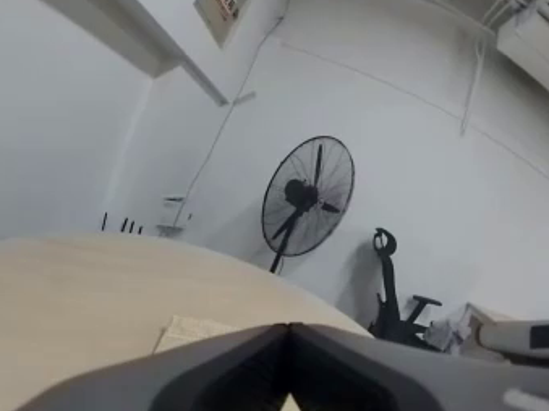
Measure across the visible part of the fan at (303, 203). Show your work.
Actual span: about 78.2 cm
Edge pixels: (274, 252), (340, 142)
Apparent span = sqrt((340 - 274)^2 + (252 - 142)^2) = 128 px
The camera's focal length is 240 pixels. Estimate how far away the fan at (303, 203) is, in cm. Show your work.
Depth = focal length * actual span / apparent span = 240 * 78.2 / 128 = 146.6 cm
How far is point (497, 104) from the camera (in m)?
1.642
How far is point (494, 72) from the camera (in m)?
1.618
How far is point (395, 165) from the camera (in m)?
1.756
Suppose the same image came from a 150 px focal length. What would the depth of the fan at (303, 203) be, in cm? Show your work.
Depth = focal length * actual span / apparent span = 150 * 78.2 / 128 = 91.6 cm
